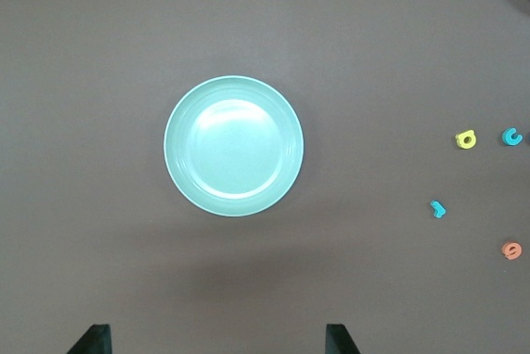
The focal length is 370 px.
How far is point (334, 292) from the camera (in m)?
0.572
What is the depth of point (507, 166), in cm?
54.3
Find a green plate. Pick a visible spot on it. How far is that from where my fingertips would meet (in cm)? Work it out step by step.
Where the fingertips would meet: at (219, 332), depth ~ 16.4 cm
Green plate: at (234, 143), depth ~ 53.2 cm
Ahead = object depth - fingertip depth = 53.2 - 16.4 = 36.8 cm
Right of the fingertips ~ -0.2 cm
Down from the fingertips ~ -13.6 cm
Straight-line distance = sqrt(ahead**2 + right**2 + down**2) = sqrt(36.8**2 + (-0.2)**2 + (-13.6)**2) = 39.2 cm
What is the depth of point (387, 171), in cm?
54.5
